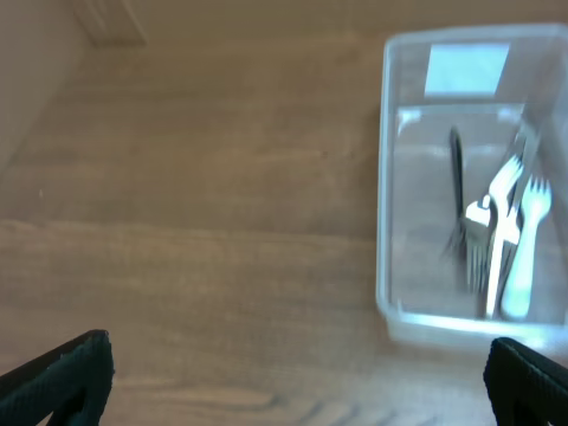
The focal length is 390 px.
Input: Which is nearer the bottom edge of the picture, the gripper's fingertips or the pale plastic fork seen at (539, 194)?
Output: the gripper's fingertips
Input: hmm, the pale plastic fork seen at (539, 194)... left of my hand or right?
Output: right
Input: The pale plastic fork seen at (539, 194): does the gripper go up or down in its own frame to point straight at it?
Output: down
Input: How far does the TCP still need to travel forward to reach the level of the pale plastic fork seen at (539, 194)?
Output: 28.4 centimetres
